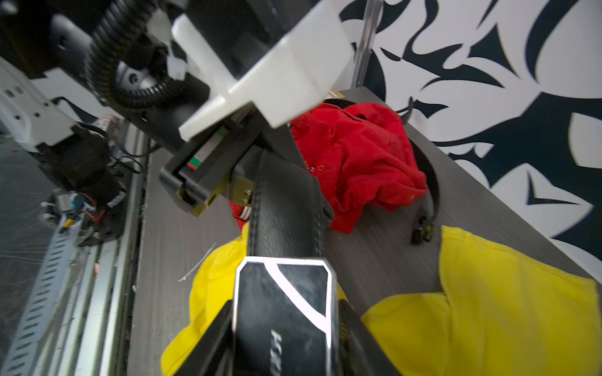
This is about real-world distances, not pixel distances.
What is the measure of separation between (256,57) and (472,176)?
24.27 inches

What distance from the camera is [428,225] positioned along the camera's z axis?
0.370 meters

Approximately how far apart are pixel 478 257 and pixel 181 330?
483 mm

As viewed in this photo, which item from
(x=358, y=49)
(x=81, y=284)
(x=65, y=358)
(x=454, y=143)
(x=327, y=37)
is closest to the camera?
(x=327, y=37)

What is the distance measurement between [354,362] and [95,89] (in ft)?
0.499

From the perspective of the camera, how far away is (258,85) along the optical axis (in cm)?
6.5

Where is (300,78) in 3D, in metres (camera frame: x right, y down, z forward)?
(0.003, -0.031, 0.064)

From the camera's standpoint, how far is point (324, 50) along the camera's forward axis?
0.220 ft

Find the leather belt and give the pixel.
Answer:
(283, 208)

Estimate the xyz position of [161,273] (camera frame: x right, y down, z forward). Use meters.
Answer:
(-0.215, 0.130, 0.349)

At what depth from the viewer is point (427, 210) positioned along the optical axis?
0.429m

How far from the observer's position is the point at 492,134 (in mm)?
453

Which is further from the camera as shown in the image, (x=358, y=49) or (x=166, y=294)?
(x=358, y=49)

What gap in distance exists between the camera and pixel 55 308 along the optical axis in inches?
11.93

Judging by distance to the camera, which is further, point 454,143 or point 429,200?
point 454,143

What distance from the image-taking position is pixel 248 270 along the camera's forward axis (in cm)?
7.8

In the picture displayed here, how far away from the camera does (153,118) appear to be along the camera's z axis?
0.135 metres
